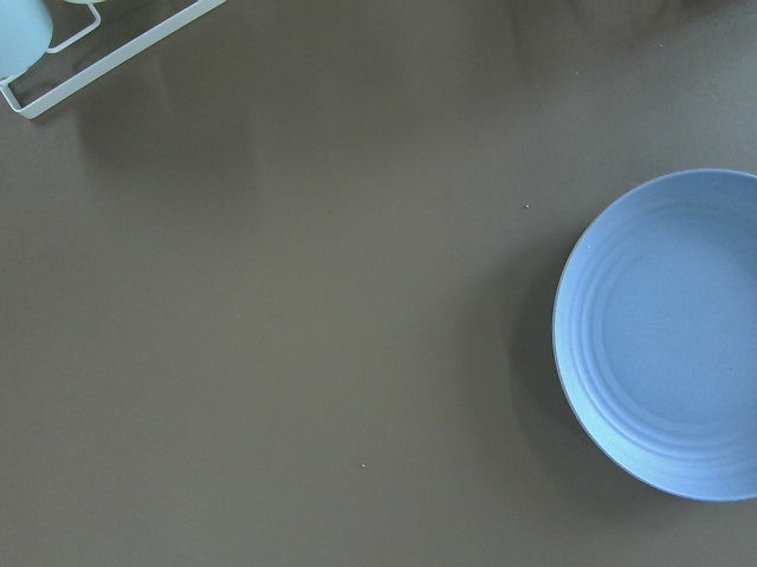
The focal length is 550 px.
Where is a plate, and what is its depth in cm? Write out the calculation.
Position in the image: (655, 321)
Endpoints: (655, 180), (655, 486)
Size in the image = 486 - 180 = 306 px
Physical size ≈ 21.0 cm
Distance = focal length × physical size / size in the image = 550 × 21.0 / 306 = 37.7 cm
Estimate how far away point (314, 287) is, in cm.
39.7
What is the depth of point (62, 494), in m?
0.384
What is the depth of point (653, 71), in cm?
41.2
